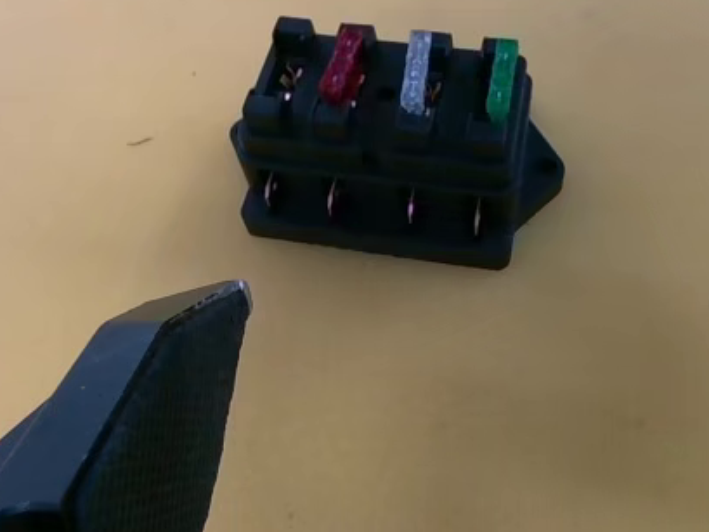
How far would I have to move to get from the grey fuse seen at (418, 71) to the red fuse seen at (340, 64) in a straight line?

Around 0.7 inches.

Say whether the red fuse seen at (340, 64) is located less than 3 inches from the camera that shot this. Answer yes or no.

No.

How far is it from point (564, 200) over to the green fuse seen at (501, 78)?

Around 1.6 inches.

